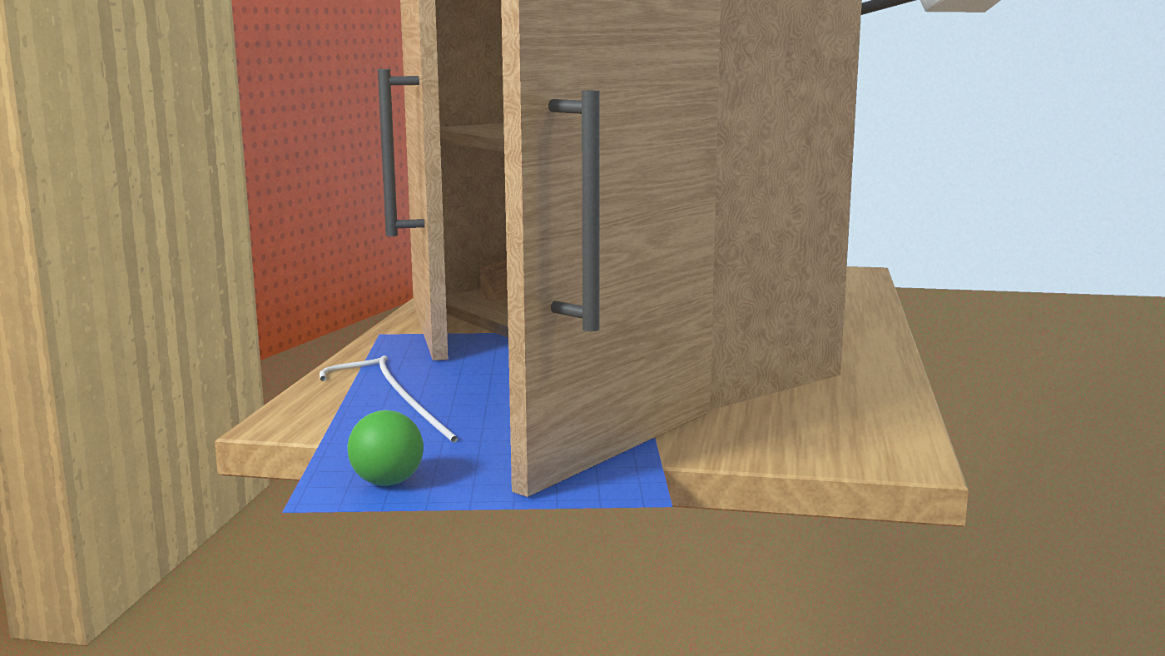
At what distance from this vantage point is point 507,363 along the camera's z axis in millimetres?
1048

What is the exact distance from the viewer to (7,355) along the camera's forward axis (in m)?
2.16

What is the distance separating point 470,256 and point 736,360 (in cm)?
43.7

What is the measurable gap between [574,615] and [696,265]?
5.560 feet

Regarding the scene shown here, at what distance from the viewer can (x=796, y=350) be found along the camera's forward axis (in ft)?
3.18

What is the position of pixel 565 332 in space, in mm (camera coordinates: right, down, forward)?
(-11, 3, 750)

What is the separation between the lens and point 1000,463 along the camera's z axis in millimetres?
3240

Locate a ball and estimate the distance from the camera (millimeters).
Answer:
[385, 448], 746 millimeters

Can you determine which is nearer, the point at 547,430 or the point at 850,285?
the point at 547,430

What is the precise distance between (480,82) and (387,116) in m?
0.25

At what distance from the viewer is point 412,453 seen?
75.6cm

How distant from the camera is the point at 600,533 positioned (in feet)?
9.21

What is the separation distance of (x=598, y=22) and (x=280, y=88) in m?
3.71

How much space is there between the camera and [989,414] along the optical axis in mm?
3644

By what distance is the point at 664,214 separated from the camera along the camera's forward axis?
0.82 meters

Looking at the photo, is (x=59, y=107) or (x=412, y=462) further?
(x=59, y=107)

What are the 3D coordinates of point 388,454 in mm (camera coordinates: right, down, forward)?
(-126, 83, 747)
